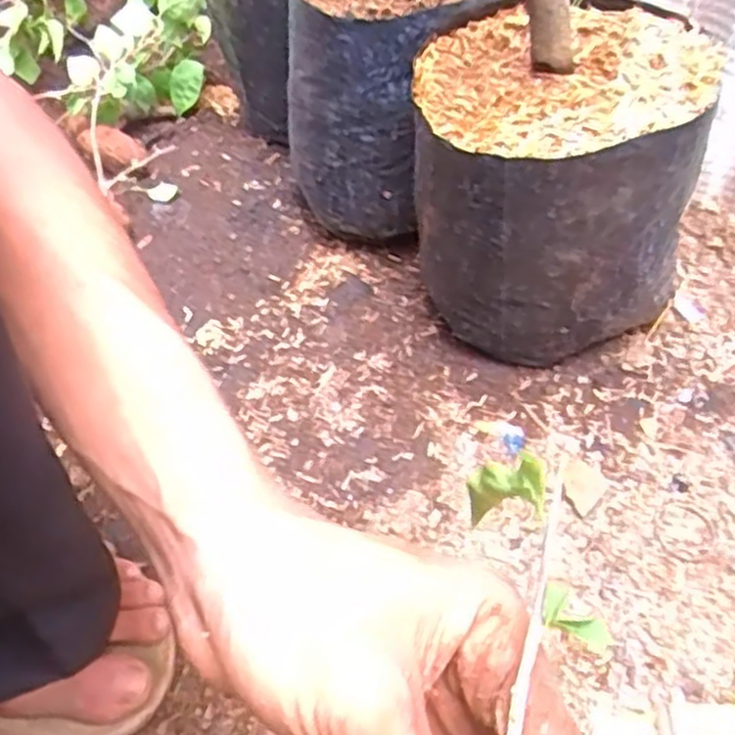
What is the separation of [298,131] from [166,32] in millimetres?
234

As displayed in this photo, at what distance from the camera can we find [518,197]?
0.38 metres

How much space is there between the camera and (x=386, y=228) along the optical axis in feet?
1.80

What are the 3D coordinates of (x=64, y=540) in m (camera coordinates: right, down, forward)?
(-0.111, 0.063, 0.290)

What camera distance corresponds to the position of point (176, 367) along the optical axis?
9.55 inches

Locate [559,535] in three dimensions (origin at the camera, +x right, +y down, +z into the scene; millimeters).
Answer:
(106, 93, 435)

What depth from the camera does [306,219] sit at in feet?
2.01

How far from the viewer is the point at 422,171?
0.42m

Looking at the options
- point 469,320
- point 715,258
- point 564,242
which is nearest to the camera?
point 564,242

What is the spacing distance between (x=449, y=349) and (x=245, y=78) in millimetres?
299

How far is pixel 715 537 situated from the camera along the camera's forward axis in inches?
16.81

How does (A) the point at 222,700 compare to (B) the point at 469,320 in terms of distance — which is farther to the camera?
(B) the point at 469,320

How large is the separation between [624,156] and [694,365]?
176 mm

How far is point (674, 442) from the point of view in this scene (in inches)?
18.11

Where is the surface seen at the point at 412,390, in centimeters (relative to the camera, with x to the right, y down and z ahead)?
(2.9, 1.5, 49.7)

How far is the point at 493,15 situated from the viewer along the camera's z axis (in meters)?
0.46

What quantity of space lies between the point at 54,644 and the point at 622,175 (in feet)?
1.10

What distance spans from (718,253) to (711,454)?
0.15 meters

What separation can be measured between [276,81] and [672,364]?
0.37m

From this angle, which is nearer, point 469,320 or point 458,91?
point 458,91

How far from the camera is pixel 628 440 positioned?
46.4cm

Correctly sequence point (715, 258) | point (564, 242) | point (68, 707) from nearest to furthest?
point (68, 707)
point (564, 242)
point (715, 258)
